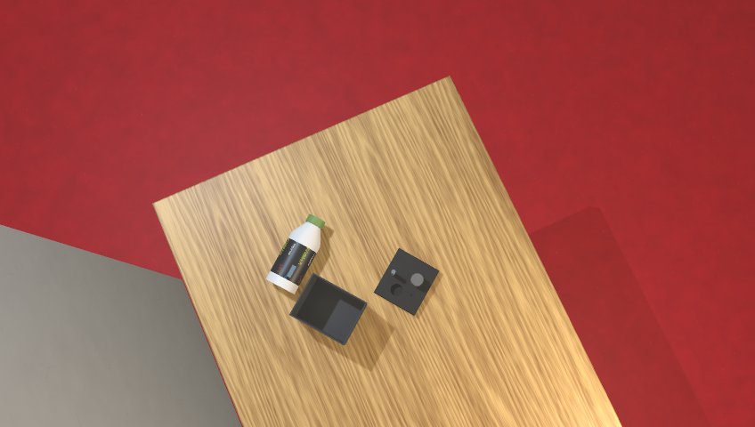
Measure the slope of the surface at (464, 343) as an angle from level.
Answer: ~0 deg
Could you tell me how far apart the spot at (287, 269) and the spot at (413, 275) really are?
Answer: ~202 mm
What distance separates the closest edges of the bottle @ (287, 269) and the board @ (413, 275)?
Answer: ~112 mm
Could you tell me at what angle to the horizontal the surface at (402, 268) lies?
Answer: ~0 deg
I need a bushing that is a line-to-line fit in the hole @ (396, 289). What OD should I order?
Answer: ~20 mm
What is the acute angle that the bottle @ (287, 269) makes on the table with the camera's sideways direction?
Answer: ~62 deg
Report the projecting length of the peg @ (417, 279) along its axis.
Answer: ~22 mm
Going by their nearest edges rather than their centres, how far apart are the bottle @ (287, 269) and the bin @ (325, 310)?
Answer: ~15 mm
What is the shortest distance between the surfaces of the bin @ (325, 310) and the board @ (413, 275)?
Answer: ~23 mm
